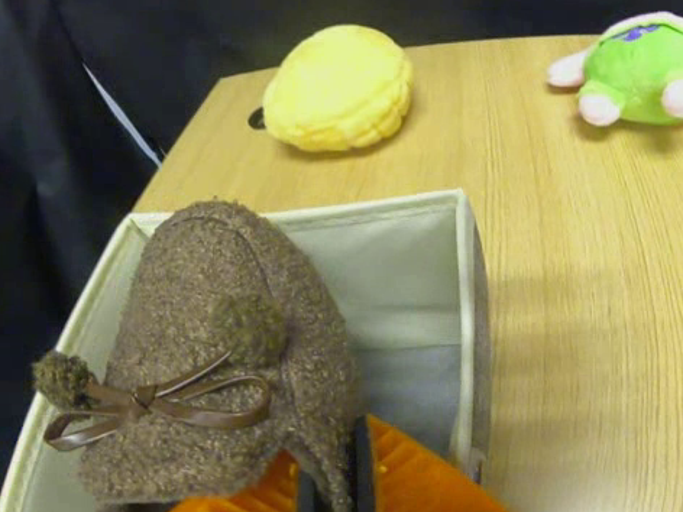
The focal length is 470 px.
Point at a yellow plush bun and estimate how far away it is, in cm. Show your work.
Position in the image: (340, 93)
Edge pixels: (266, 88), (410, 88)
Apparent size = 410 - 266 = 144 px
Real size ≈ 14.3 cm
Distance = focal length * real size / apparent size = 470 * 14.3 / 144 = 46.7 cm
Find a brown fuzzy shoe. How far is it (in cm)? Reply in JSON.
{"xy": [230, 370], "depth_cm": 12.1}
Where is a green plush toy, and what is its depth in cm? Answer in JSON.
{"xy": [648, 67], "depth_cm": 31.6}
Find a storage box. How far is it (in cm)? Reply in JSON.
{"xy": [391, 248], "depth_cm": 22.4}
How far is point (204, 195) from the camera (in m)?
0.533
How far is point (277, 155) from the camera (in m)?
0.538
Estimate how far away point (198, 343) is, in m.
0.127
